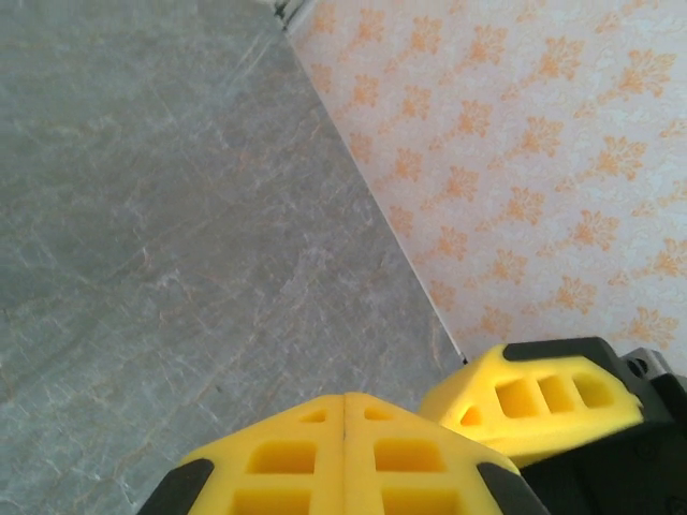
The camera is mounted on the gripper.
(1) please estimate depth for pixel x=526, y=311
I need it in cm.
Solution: roughly 62.5cm
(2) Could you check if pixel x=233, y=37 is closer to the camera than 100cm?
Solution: yes
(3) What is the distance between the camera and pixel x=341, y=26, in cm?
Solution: roughly 68.4cm
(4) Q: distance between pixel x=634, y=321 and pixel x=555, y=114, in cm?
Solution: roughly 28.9cm
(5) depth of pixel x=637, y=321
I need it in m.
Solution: roughly 0.545m
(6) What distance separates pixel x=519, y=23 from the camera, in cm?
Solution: roughly 53.6cm
